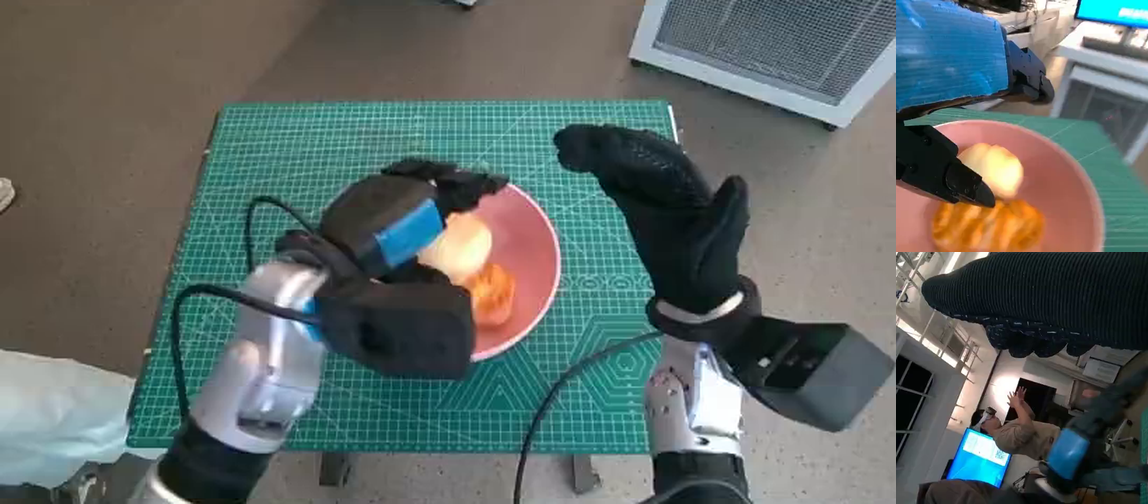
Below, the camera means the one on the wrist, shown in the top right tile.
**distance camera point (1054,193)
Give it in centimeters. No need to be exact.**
Approx. 24 cm

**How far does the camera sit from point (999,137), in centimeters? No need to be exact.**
Approx. 27 cm

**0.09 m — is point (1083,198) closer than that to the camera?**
No

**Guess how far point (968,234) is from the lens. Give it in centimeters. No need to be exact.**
Approx. 18 cm

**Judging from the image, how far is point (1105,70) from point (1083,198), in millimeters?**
Approx. 944 mm

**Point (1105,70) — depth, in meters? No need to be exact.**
Approx. 1.02 m

